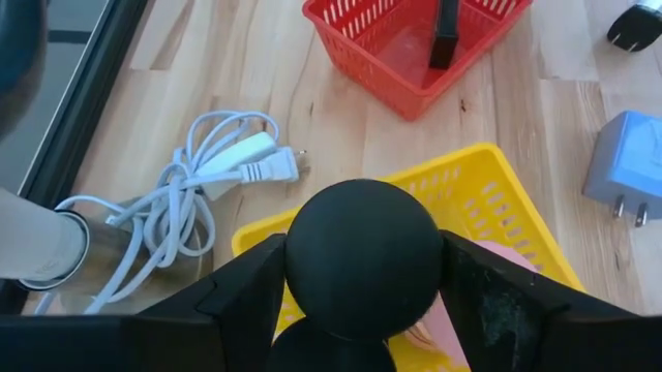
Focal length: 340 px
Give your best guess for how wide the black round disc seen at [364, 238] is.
4.3 cm or so.
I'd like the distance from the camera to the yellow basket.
20.5 cm or so.
